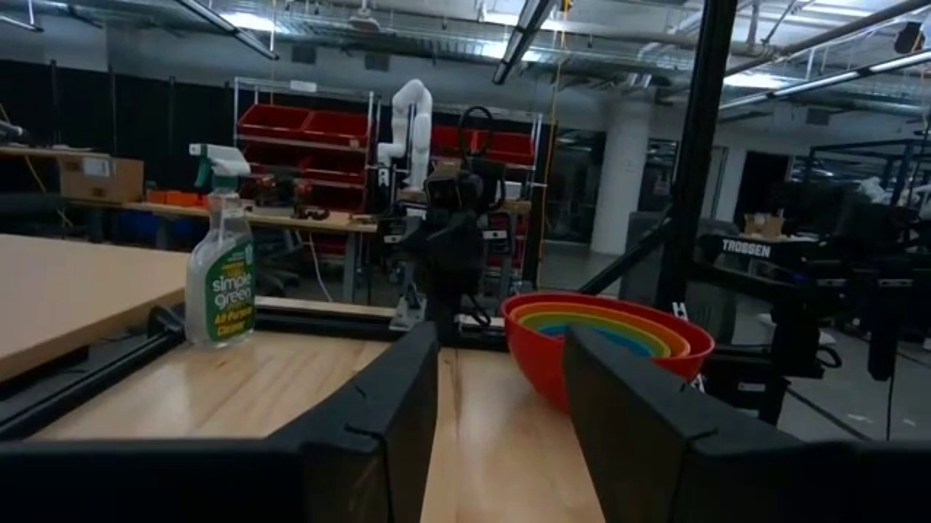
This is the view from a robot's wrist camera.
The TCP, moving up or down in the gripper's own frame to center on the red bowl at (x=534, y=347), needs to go 21.2 centimetres down.
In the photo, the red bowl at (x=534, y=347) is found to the right of the gripper.
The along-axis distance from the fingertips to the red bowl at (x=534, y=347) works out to 36.9 centimetres.
